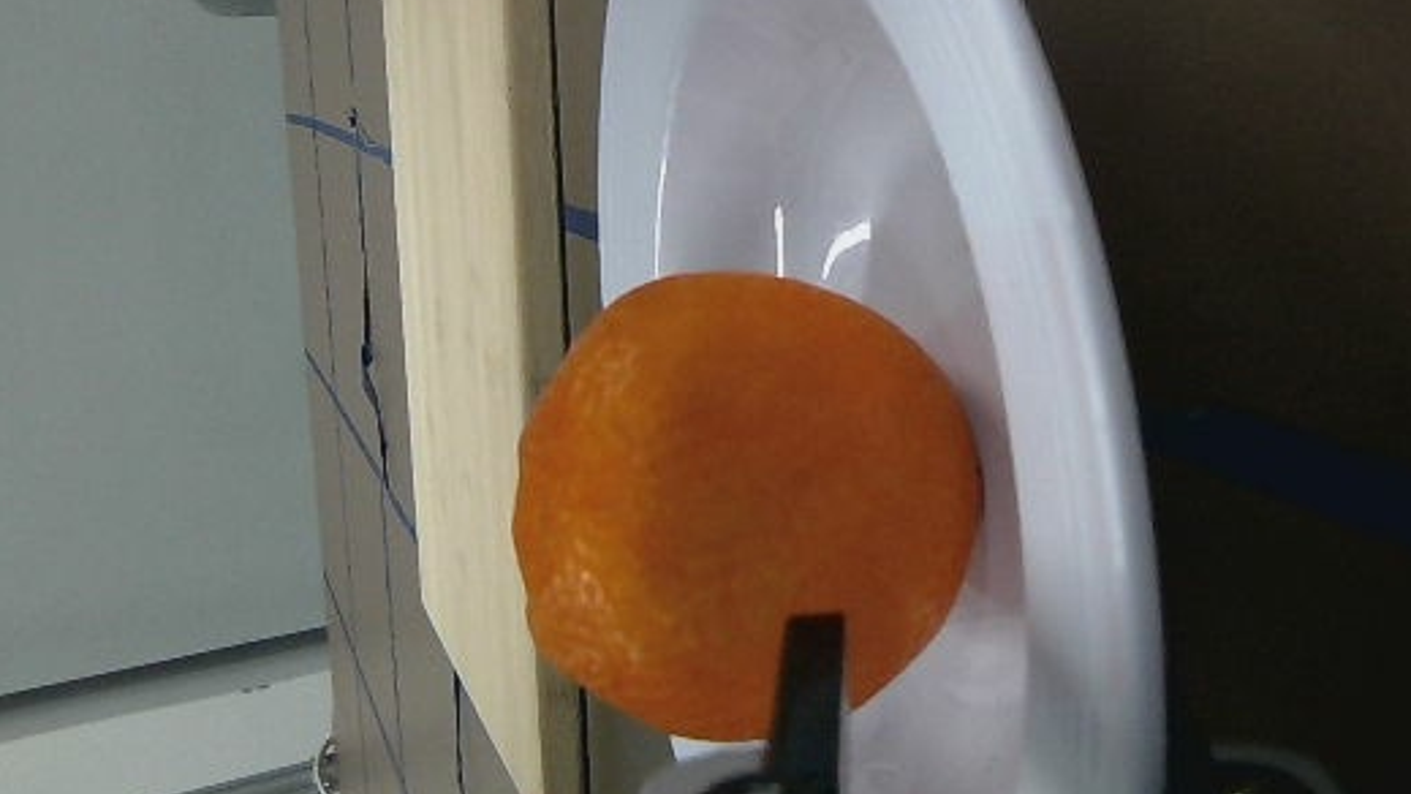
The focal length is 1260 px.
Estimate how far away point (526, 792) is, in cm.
48.9
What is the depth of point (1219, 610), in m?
0.171
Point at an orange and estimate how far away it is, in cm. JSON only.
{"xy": [748, 455], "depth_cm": 16.0}
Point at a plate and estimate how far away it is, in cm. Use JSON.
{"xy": [835, 115], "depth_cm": 22.5}
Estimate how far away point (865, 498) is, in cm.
16.3
